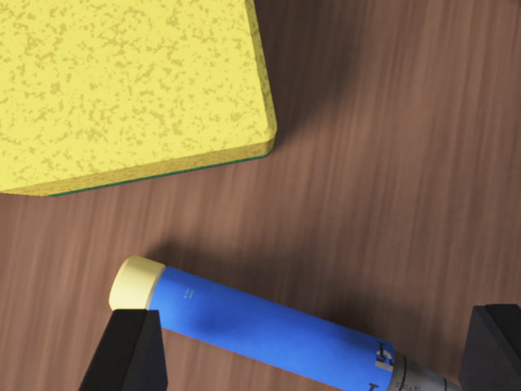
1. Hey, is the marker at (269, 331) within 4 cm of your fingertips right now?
Yes
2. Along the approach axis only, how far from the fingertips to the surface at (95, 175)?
Around 1.7 cm to go.
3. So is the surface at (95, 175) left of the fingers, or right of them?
Left, no doubt.
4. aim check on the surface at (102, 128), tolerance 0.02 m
No
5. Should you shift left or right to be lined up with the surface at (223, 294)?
Looks like left.
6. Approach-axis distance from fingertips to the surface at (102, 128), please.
1.6 cm forward.
